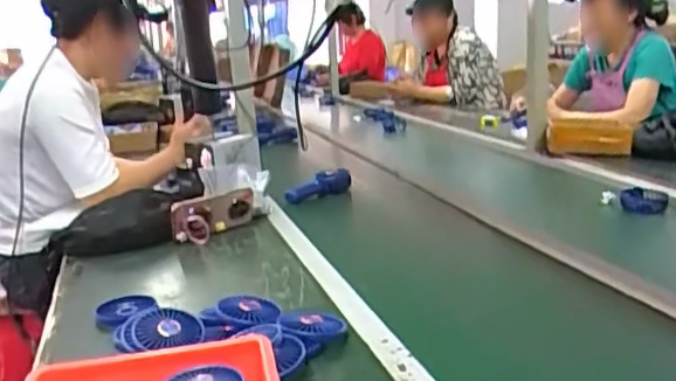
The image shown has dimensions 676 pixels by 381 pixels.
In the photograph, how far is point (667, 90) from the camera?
247.5cm

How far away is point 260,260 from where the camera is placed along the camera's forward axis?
1227mm

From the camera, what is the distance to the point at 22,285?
1.632 metres

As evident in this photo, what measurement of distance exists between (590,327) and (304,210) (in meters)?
0.817

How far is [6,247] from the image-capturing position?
5.749ft

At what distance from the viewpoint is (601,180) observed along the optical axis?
1.873 m

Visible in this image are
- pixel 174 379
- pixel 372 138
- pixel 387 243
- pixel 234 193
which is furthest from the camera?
pixel 372 138

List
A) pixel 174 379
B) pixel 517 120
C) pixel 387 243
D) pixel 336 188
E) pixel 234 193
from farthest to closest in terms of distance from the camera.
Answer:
pixel 517 120 → pixel 336 188 → pixel 387 243 → pixel 234 193 → pixel 174 379

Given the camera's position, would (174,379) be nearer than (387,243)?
Yes

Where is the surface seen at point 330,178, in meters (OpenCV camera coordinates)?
(-0.019, -0.031, 1.761)

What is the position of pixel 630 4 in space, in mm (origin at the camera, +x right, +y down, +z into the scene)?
(1038, -661, 2527)

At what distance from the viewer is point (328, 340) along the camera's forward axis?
0.872m

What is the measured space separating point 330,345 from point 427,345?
1.597 ft

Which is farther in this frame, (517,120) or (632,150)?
(517,120)

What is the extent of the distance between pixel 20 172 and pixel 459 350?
1.104m

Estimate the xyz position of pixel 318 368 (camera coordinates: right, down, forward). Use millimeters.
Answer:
(-22, 205, 809)

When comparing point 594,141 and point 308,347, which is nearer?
point 308,347

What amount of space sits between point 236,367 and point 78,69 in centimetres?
118.2

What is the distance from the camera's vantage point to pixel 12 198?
1708 mm

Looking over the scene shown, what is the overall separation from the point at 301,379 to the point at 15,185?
3.884 feet

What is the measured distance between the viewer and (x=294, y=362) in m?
0.816

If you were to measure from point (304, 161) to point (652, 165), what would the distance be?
3.721 ft

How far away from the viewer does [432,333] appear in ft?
4.289
